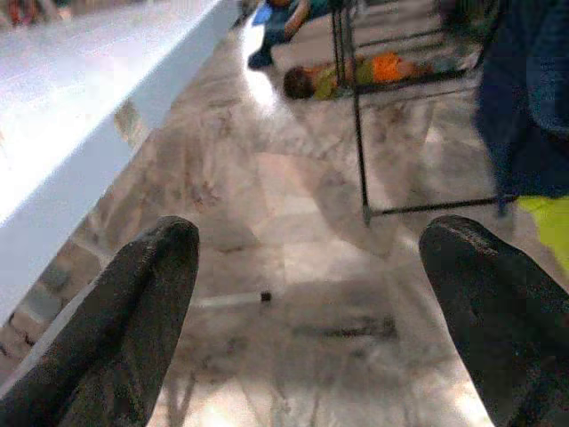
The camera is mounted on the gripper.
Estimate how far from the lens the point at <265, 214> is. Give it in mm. 1161
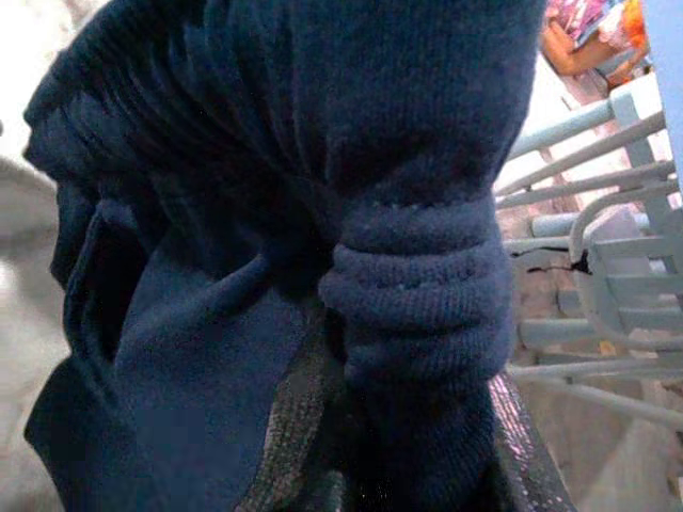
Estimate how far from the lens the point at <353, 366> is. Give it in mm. 60
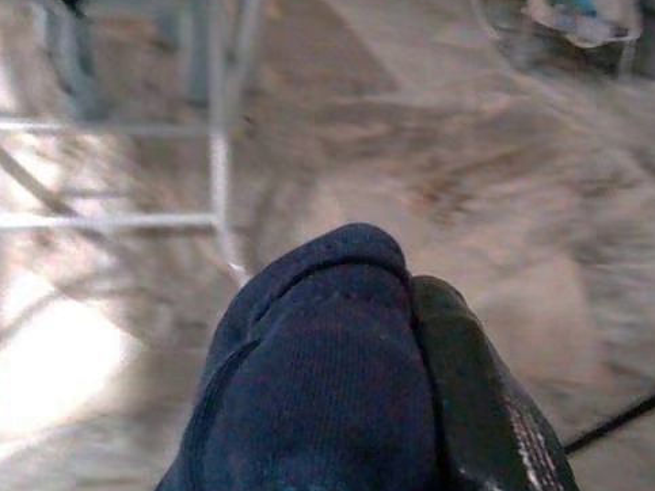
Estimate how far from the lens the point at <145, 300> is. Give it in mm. 854
